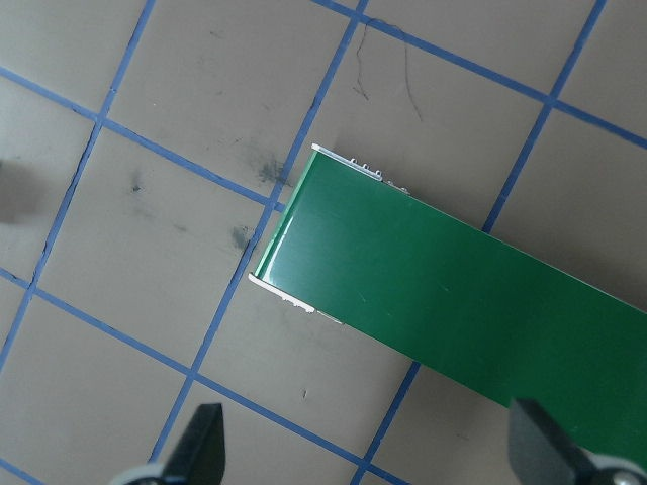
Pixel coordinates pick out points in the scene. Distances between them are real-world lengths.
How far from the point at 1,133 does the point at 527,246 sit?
671mm

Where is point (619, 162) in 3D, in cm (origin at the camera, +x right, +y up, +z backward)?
(32.4, 8.7, -52.1)

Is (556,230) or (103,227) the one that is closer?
(556,230)

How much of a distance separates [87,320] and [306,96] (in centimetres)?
39.9

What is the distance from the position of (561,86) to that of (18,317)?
28.70 inches

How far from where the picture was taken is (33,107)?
595 millimetres

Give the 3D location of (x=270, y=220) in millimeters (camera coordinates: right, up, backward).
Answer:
(-72, 23, -569)

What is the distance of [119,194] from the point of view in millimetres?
588

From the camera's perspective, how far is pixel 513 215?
1.760ft

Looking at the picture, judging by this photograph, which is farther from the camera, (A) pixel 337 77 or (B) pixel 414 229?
(A) pixel 337 77

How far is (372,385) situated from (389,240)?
0.635 feet

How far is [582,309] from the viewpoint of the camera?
465 millimetres

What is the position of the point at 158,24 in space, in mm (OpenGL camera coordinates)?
(-210, 264, -573)

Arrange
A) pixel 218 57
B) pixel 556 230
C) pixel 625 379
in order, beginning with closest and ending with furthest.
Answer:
pixel 625 379 → pixel 556 230 → pixel 218 57

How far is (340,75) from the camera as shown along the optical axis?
55.1 cm

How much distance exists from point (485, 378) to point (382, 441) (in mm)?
165

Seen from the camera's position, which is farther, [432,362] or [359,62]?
[359,62]

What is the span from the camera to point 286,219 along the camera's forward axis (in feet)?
1.618

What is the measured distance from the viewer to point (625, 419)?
46.6 centimetres

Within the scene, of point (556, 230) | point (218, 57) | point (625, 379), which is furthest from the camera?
point (218, 57)

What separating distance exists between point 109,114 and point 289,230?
11.46 inches

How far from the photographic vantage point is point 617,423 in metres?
0.467

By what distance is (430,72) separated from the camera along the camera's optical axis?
0.540 metres
